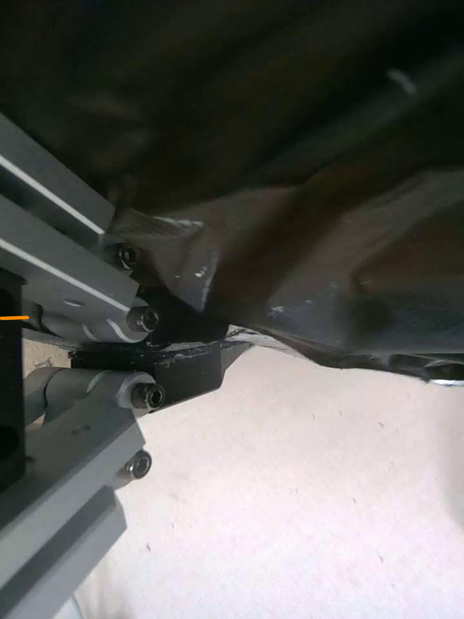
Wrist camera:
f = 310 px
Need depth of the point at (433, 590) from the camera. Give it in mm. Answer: 284 millimeters
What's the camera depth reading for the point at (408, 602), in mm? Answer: 285 millimeters
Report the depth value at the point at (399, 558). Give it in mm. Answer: 308 millimeters
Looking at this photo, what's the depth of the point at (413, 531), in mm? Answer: 318 millimeters
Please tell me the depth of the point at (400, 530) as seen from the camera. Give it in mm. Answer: 322 millimeters
